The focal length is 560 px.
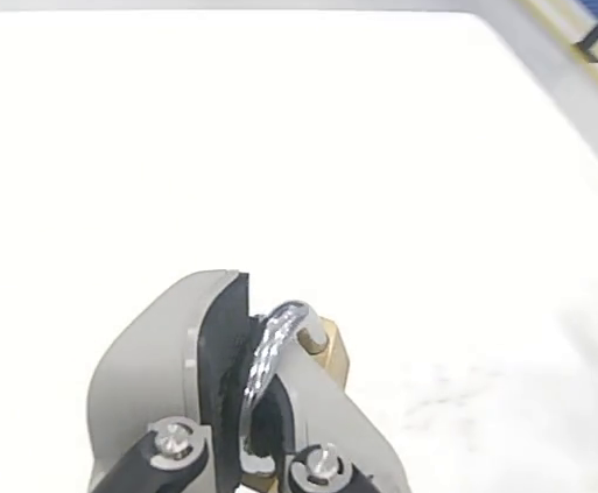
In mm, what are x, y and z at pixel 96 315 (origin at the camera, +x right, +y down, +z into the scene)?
(-104, 35, 279)

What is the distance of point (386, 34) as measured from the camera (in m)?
0.59

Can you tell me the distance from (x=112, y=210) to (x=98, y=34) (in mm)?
153

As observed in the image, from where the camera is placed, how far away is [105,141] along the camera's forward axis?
348 mm

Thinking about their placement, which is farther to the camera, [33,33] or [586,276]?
[586,276]

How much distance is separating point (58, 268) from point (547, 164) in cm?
49.5

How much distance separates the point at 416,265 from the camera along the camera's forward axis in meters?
0.41

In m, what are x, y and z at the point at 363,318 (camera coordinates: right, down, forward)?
(0.041, 0.047, 0.361)

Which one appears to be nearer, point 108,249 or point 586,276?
point 108,249

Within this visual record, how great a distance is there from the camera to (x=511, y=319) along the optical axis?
42.9 centimetres

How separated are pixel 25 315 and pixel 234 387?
0.19 metres

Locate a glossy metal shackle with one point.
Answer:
(274,339)

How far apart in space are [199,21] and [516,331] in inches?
13.54

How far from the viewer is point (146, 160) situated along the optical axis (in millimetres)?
354

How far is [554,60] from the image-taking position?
9.016 feet

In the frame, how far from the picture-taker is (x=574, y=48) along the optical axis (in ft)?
9.78

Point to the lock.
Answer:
[331,357]

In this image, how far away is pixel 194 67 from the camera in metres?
0.43
